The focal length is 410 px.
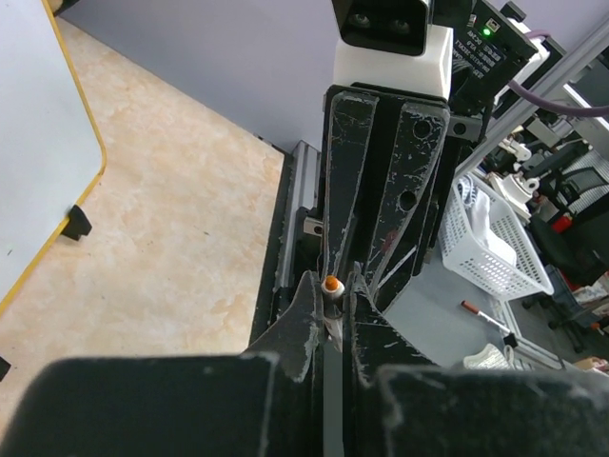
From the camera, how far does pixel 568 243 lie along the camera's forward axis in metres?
3.466

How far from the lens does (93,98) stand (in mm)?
578

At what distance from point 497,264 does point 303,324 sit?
853 millimetres

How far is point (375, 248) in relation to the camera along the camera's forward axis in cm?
18.7

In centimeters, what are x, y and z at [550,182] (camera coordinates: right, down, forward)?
(276.9, -52.1, 440.9)

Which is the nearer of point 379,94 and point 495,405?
point 495,405

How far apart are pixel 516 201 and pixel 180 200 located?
1.188 metres

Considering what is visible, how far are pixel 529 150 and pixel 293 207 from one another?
3.204ft

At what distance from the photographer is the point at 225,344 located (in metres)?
0.451

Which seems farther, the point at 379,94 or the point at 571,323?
the point at 571,323

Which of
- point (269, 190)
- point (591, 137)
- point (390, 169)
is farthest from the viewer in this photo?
point (591, 137)

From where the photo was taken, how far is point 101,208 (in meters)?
0.471

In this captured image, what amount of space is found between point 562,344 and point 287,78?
3387mm

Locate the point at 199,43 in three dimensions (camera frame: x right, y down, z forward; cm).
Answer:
(-17.9, -31.7, 71.5)

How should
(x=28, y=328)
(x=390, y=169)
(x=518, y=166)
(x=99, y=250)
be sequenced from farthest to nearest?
(x=518, y=166), (x=99, y=250), (x=28, y=328), (x=390, y=169)

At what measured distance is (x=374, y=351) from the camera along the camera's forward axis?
8.0 cm

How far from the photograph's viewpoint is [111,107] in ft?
1.926

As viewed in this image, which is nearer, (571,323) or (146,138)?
(146,138)

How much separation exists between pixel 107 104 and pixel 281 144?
0.342 m

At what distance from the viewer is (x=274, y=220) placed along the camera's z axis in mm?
641

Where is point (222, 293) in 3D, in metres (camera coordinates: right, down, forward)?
(-0.096, 0.077, 0.491)

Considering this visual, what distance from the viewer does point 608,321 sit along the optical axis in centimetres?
374.2

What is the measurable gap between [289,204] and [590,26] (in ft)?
1.930
